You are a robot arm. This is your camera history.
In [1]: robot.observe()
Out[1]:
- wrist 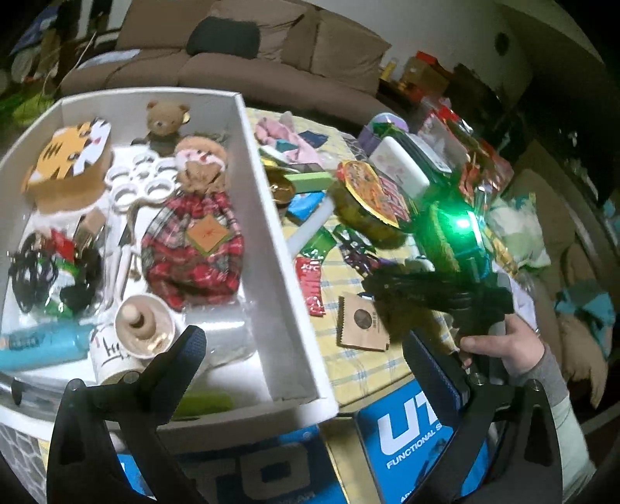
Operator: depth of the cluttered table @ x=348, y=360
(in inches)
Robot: 9.1
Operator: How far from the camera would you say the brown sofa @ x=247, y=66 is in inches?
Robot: 31.3
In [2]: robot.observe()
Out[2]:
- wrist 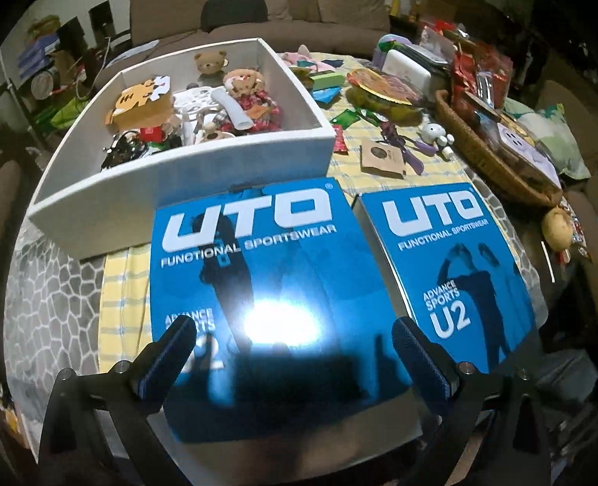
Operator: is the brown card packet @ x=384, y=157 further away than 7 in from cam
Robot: yes
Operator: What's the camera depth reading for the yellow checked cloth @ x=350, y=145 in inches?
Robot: 12.9
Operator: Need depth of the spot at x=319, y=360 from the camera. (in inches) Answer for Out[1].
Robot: 4.8
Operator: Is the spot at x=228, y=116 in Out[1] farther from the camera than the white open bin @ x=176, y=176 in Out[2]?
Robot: yes
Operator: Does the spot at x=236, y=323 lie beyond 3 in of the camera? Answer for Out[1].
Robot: yes
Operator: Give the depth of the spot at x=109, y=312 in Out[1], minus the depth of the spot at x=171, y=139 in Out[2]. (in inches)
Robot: -4.6
